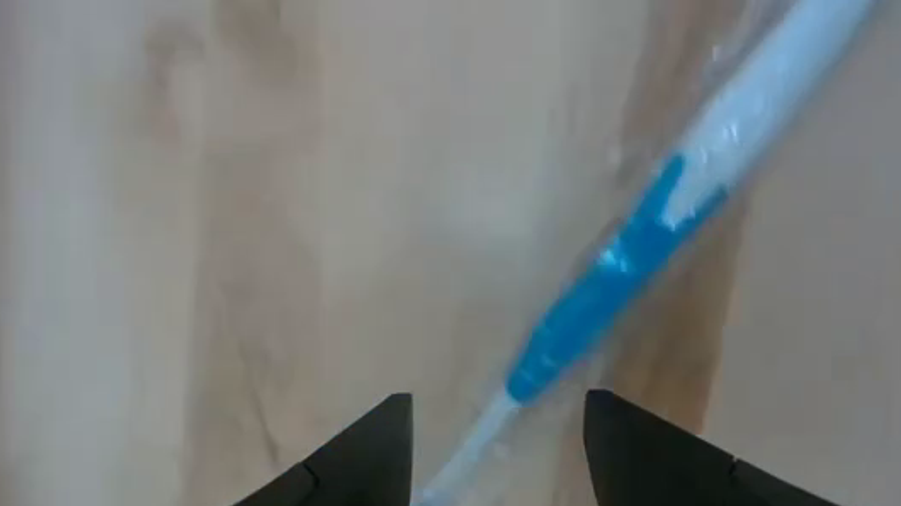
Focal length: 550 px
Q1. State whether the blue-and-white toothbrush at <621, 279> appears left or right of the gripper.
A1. right

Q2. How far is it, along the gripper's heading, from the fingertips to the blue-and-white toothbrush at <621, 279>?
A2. Still 1.6 centimetres.

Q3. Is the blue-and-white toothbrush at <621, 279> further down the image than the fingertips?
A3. No.

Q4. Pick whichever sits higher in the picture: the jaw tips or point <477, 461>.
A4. The jaw tips are higher in the picture.

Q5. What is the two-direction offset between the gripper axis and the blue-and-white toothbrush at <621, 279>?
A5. Go 2.5 centimetres to the right and 2.2 centimetres up.

